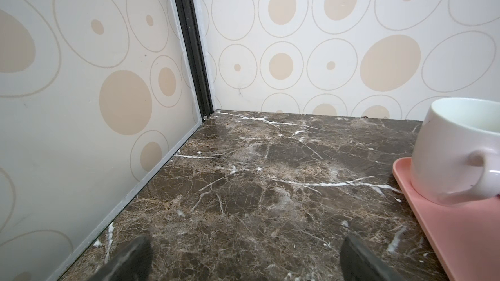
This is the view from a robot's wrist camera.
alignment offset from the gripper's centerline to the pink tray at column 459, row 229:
right: 22.9cm / down: 8.2cm
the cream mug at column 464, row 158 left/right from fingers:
right: 21.1cm
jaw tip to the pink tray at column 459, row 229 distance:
25.4cm
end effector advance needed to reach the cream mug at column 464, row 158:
8.9cm
